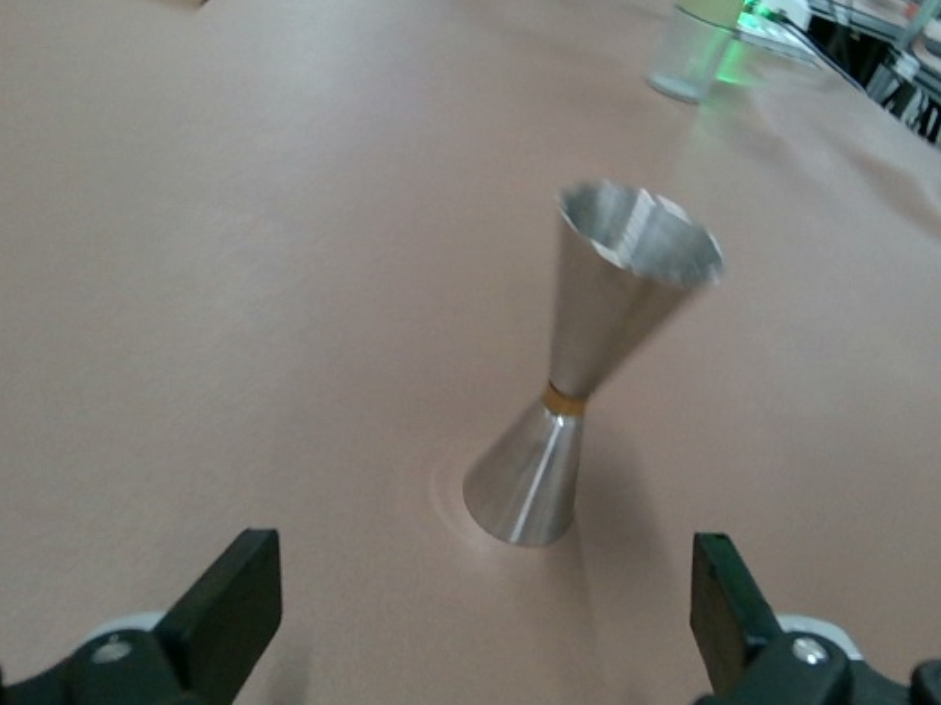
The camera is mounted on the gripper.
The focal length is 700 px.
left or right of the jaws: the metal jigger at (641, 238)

right

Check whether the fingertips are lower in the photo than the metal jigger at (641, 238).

yes

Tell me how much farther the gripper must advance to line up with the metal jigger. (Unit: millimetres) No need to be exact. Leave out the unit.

40

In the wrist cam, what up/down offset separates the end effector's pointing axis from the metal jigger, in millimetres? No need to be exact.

up by 71

